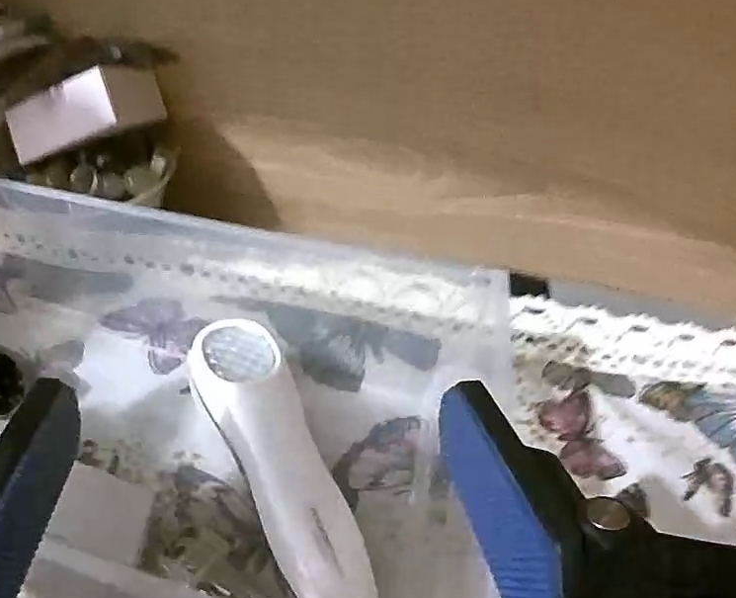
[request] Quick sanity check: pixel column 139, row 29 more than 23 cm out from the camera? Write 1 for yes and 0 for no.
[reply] 1
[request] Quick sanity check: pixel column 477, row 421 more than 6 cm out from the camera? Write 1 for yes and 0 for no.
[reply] 1
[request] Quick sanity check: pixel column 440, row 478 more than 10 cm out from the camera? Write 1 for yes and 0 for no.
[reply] 1
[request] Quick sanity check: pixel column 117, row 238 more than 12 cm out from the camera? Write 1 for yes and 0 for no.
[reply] 1
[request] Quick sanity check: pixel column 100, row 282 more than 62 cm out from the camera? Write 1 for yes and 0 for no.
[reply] 0
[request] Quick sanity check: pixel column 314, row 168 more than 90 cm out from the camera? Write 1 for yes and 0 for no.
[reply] 0
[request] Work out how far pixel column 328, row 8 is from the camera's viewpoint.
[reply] 31.3 cm.
